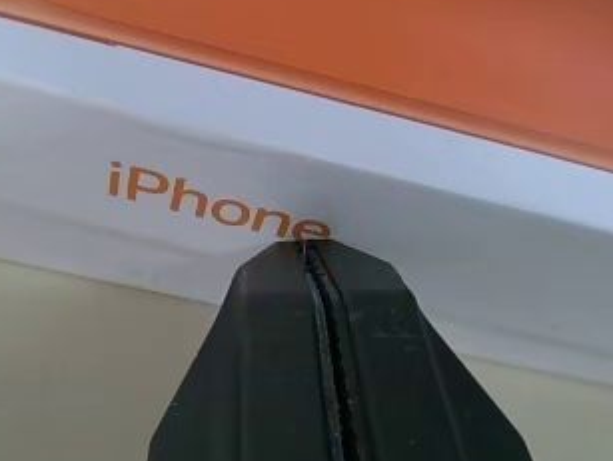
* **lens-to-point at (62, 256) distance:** 11.3 centimetres
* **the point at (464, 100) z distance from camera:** 9.6 centimetres
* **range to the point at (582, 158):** 9.6 centimetres
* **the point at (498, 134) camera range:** 9.5 centimetres
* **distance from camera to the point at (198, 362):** 7.6 centimetres
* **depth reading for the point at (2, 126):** 8.8 centimetres
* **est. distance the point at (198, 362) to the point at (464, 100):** 4.5 centimetres
